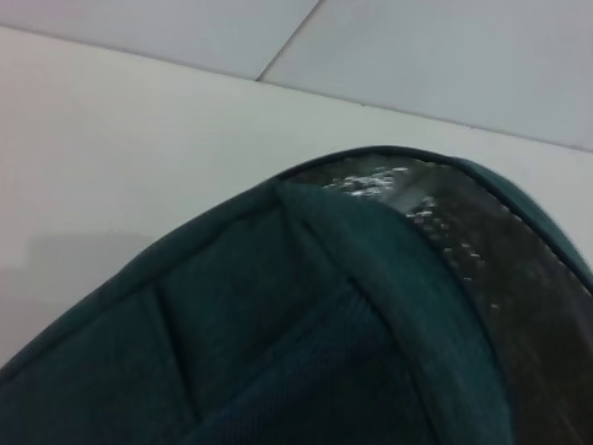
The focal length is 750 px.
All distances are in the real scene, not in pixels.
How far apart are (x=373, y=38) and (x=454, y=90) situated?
11.4 centimetres

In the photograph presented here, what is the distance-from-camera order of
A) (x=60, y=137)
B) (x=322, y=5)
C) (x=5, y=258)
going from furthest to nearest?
1. (x=322, y=5)
2. (x=60, y=137)
3. (x=5, y=258)

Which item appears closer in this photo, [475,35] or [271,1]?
[271,1]

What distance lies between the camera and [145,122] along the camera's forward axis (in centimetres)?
43.1

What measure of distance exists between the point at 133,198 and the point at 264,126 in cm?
12.8

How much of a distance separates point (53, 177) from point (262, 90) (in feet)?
0.596

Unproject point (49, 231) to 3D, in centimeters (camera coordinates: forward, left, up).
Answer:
(35.6, 11.7, -0.4)

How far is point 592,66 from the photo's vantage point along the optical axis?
24.00 inches

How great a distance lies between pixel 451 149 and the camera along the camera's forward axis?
0.624 metres

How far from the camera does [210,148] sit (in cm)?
45.2

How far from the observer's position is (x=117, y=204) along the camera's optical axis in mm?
388

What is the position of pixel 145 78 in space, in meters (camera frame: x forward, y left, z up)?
(0.450, 0.090, 0.086)

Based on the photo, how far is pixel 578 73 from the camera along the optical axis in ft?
2.010

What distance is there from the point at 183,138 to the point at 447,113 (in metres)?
0.264

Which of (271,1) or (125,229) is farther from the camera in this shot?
(271,1)

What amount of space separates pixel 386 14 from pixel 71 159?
220mm

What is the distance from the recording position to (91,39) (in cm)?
43.0

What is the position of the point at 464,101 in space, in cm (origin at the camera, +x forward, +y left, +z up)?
(60.6, -13.5, 9.7)

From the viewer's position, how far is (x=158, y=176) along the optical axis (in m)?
0.415

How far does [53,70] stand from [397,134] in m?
0.274

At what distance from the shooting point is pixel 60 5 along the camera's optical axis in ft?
1.317

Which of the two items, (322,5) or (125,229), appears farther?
(322,5)

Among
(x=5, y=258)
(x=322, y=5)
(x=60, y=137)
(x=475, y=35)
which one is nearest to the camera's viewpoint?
(x=5, y=258)
